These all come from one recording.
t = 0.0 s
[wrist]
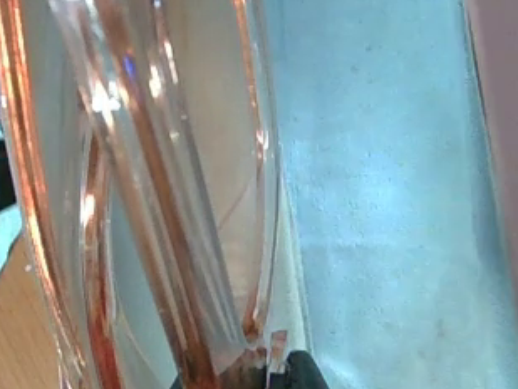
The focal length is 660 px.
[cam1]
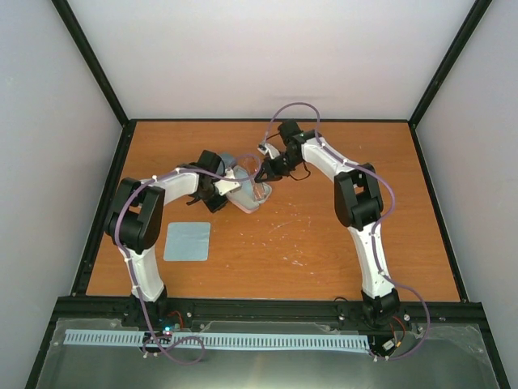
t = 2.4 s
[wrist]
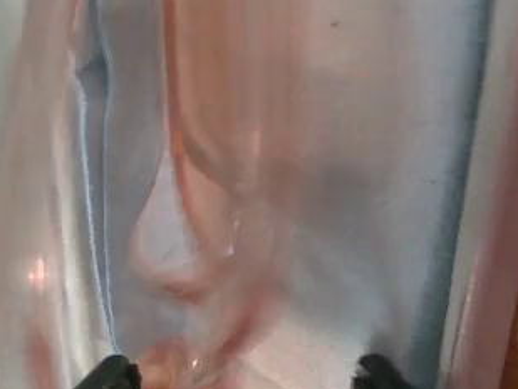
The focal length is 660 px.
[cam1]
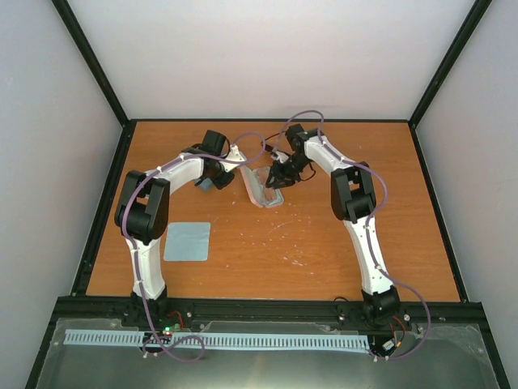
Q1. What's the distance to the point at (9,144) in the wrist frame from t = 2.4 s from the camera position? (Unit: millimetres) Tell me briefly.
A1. Roughly 146 mm from the viewpoint.

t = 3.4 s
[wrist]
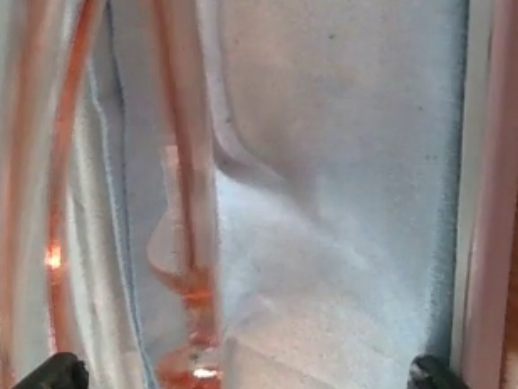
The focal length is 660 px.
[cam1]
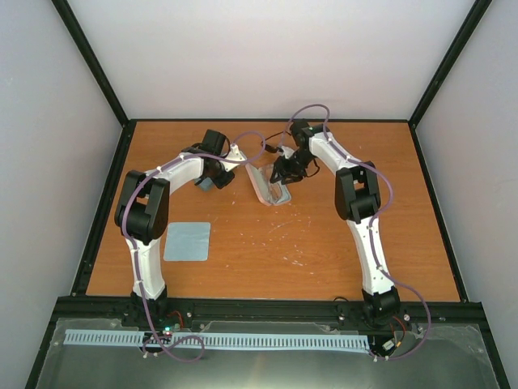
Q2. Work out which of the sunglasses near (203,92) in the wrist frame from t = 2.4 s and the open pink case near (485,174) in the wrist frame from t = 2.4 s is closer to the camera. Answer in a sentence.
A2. That would be the open pink case.

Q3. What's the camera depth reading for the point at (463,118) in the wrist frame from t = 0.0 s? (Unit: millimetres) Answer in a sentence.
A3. The point at (463,118) in the wrist frame from t = 0.0 s sits about 137 mm away.

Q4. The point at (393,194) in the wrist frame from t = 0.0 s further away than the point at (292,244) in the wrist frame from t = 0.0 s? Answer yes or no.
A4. no

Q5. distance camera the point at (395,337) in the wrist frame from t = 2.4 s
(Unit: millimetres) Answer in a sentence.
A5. The point at (395,337) in the wrist frame from t = 2.4 s sits about 99 mm away.

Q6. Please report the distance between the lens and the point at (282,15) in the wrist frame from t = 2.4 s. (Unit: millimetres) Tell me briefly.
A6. About 92 mm from the camera.

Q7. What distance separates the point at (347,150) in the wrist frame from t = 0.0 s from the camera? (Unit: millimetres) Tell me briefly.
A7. 160 mm from the camera.

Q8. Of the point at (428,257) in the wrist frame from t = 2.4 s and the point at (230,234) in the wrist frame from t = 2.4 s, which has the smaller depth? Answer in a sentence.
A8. The point at (428,257) in the wrist frame from t = 2.4 s is closer.

